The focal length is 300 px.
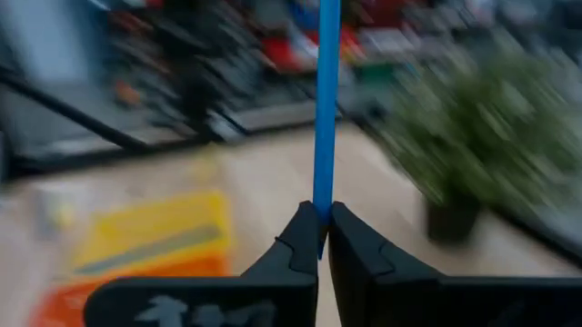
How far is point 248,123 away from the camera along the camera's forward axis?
2.371ft

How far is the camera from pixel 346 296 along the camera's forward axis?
0.074m

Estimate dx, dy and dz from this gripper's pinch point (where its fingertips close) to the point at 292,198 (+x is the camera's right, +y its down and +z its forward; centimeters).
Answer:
(-1.0, 3.4, 35.1)

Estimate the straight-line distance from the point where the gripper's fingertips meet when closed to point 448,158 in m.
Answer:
0.202

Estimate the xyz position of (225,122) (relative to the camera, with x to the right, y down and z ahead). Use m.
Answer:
(-0.153, -0.097, 0.666)

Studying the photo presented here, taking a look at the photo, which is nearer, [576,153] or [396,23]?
[576,153]

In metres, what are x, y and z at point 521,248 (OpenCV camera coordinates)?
(0.271, 0.099, 0.343)

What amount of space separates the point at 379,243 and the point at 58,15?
17.082 feet

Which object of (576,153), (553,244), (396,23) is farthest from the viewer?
(396,23)

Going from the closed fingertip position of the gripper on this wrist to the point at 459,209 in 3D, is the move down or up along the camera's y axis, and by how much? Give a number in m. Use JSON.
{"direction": "down", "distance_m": 0.028}

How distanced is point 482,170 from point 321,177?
0.693 feet

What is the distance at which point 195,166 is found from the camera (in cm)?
57.8

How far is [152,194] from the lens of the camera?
49.1 centimetres

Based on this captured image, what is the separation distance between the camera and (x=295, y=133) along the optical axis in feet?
2.312

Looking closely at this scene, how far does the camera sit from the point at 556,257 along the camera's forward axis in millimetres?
329

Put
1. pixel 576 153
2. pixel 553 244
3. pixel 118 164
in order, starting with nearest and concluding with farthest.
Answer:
pixel 576 153, pixel 553 244, pixel 118 164

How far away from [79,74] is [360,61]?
3.897 metres

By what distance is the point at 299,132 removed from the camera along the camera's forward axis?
0.707 metres

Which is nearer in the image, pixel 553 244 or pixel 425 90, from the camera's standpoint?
pixel 425 90

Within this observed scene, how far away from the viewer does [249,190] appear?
1.601 feet

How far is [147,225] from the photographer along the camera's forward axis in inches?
14.76

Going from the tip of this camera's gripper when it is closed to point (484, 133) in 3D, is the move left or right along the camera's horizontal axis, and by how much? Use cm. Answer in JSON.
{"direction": "right", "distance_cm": 15.5}

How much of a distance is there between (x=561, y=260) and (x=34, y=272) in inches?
23.99

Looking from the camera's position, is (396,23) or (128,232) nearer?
(128,232)

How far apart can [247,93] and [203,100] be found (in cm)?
166.5

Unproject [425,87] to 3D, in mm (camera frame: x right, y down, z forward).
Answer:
(129, -75, 284)

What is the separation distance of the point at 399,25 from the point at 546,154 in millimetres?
3939
